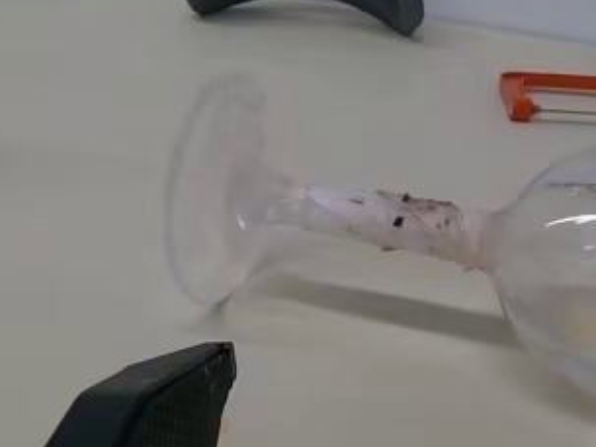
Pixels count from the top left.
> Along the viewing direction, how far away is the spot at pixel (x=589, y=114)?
Maybe 460 millimeters.
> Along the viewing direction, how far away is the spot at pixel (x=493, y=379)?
Maybe 216 millimeters.
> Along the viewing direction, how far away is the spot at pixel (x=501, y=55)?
Maybe 573 millimeters.
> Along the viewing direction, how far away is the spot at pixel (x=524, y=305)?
Maybe 205 millimeters.
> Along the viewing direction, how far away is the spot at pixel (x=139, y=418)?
Maybe 74 millimeters.
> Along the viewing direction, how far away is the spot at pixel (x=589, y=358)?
Maybe 201 millimeters.
